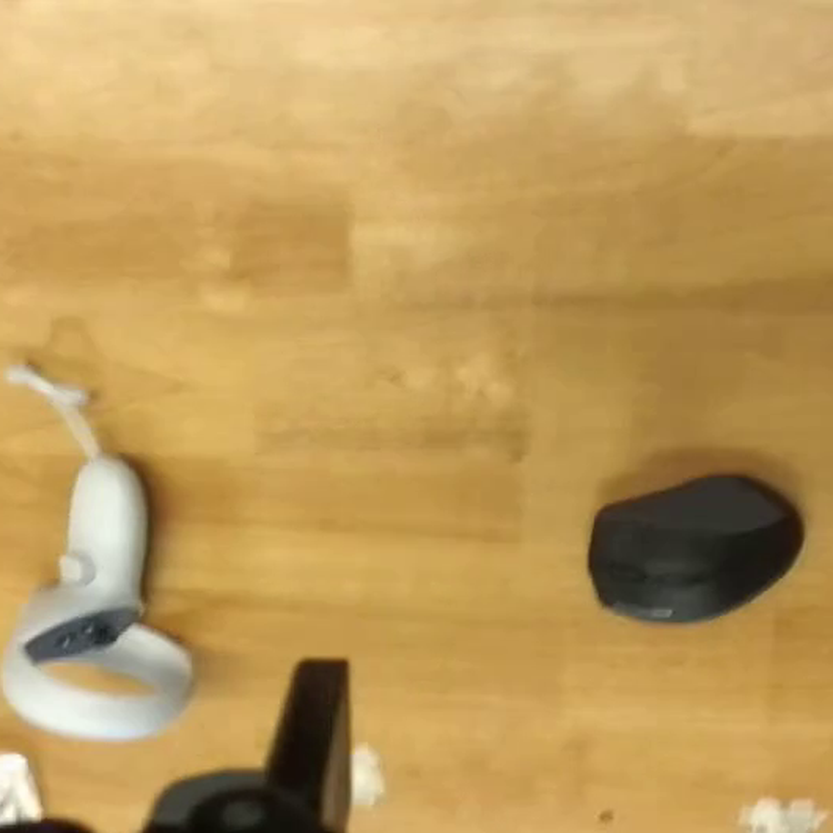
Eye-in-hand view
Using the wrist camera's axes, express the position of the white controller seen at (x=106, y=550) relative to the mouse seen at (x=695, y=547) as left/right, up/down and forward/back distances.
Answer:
28.9 centimetres to the left, 0.1 centimetres down, 3.4 centimetres forward
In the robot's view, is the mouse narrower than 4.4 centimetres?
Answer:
no
